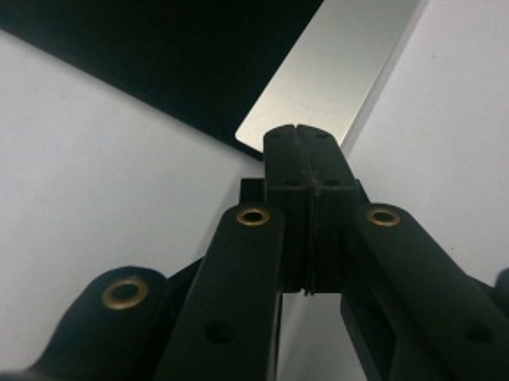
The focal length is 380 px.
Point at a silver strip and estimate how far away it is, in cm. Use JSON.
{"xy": [330, 62], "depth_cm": 13.0}
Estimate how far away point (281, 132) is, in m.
0.10
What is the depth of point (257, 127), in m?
0.12
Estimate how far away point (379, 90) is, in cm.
12.6
